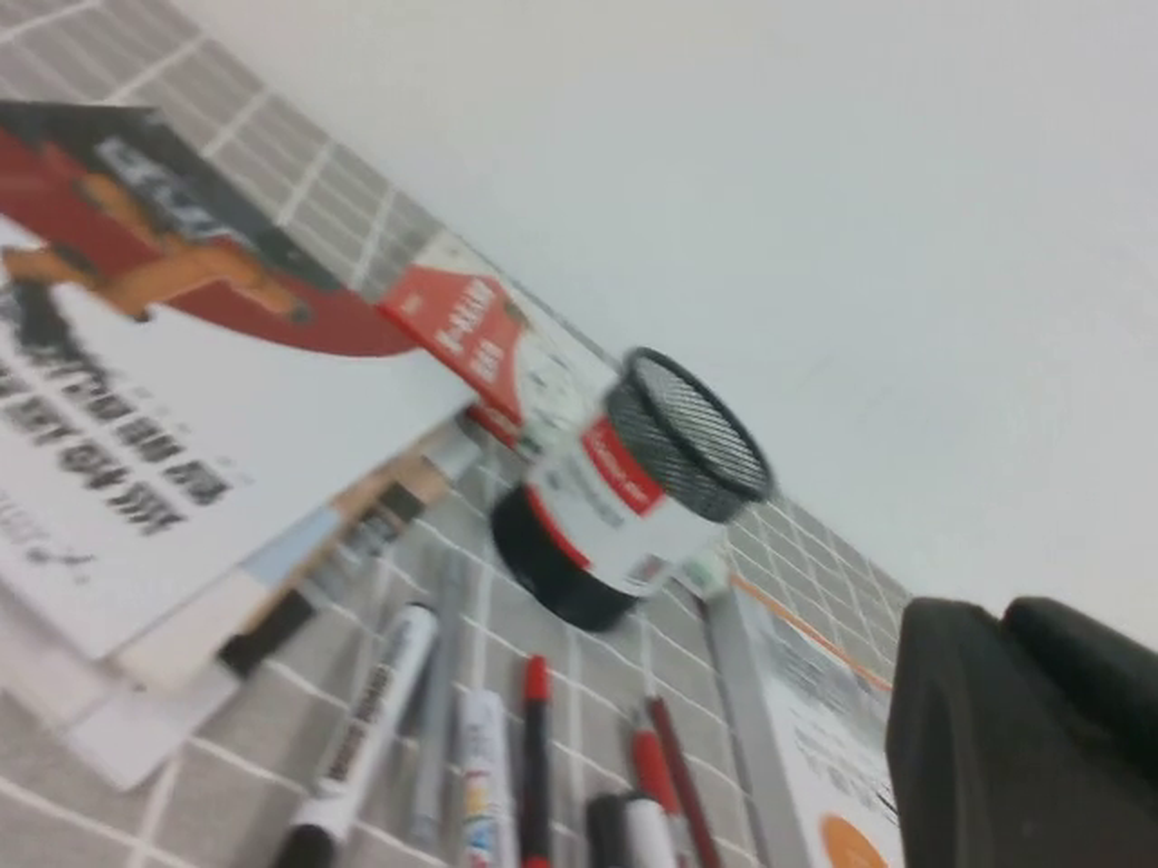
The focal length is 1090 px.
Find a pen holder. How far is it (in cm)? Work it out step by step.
Position in the image: (634, 492)
Opposite edges: (566, 437), (686, 558)
Apparent span = sqrt((686 - 566)^2 + (558 - 437)^2) = 170 px
Real span: about 7.5 cm
Depth = focal length * real span / apparent span = 1090 * 7.5 / 170 = 48.1 cm
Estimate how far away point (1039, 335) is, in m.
0.802
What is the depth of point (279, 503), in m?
0.368
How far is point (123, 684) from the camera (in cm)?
28.9
